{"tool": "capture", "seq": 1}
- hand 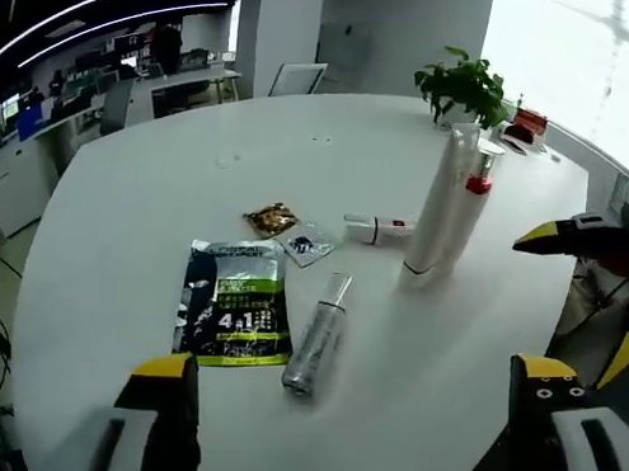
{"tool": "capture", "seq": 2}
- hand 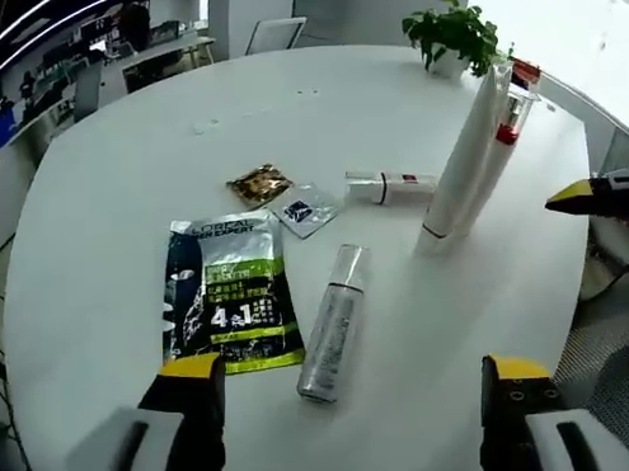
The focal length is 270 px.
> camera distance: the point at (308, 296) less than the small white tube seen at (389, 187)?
Yes.
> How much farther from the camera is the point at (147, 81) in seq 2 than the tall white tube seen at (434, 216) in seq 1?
86.9 inches.
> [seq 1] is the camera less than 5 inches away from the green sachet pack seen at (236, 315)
No.
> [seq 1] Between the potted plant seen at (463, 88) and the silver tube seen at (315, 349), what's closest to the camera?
The silver tube.
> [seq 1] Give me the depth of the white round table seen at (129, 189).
Roughly 16.9 inches.
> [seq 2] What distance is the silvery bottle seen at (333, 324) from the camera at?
Roughly 6.8 inches.
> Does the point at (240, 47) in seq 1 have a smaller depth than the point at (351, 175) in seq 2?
No.
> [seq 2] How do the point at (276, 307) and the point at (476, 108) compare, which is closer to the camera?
The point at (476, 108).
